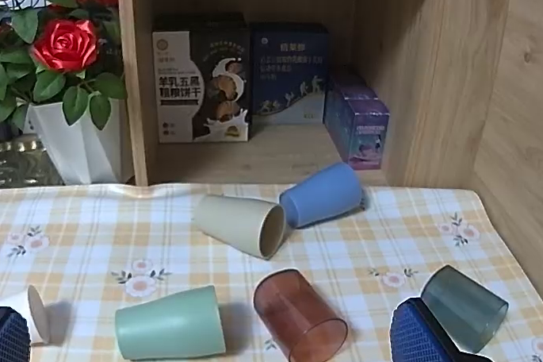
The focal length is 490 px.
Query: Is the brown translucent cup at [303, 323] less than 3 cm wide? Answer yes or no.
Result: no
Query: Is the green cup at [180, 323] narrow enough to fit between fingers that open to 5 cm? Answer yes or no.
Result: no
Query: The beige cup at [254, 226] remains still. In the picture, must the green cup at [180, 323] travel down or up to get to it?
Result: up
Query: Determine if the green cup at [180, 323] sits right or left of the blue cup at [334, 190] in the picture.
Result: left
